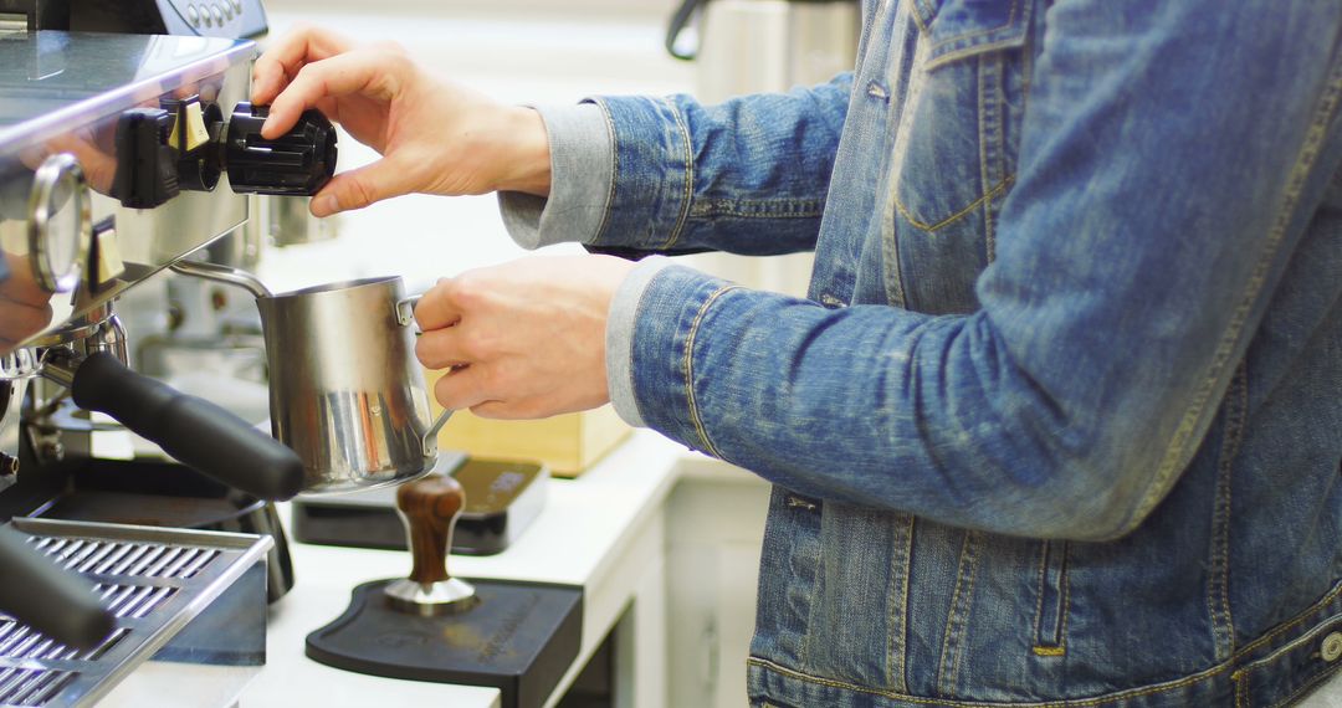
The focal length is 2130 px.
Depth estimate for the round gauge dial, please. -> 36.8 inches
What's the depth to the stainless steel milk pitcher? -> 45.2 inches
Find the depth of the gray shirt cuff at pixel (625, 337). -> 41.3 inches
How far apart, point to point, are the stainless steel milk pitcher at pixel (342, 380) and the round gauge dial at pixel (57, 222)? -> 9.6 inches
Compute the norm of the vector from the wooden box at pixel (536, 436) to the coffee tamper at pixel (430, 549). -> 12.8 inches
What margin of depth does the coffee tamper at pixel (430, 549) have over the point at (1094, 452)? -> 15.7 inches
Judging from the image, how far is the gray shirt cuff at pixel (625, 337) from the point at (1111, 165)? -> 10.0 inches
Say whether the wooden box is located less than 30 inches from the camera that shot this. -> No
